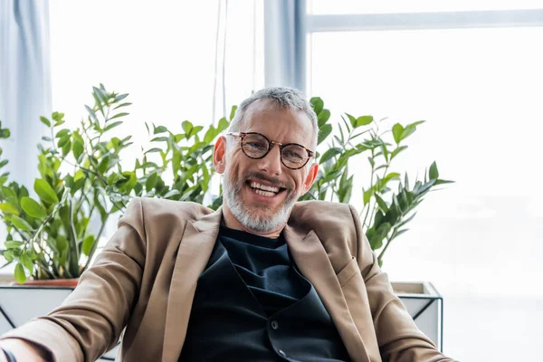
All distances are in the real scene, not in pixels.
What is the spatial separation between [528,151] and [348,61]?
0.93 m

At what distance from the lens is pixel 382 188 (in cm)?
227

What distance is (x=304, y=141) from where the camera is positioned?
1664 mm

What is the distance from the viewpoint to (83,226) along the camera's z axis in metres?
2.35

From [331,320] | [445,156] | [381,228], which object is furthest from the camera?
[445,156]

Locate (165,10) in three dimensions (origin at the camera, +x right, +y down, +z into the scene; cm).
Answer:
(-52, -84, 286)

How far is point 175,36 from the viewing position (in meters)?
2.85

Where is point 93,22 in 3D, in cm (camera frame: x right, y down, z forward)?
(-88, -79, 290)

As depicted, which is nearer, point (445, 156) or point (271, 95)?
point (271, 95)

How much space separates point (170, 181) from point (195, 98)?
426mm

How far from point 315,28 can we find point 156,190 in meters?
1.19

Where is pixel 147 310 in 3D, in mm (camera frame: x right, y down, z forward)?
(-295, 310, 1392)

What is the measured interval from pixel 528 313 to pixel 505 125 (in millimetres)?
868

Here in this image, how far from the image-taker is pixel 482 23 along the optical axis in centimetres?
270

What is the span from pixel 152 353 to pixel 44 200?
3.46 ft

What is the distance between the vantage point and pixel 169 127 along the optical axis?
283 cm

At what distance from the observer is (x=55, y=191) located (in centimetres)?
231

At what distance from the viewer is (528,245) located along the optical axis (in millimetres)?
2656

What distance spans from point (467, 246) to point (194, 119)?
55.7 inches

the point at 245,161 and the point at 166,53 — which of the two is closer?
the point at 245,161

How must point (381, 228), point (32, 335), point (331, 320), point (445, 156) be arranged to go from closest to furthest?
point (32, 335) → point (331, 320) → point (381, 228) → point (445, 156)

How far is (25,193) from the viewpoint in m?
2.28
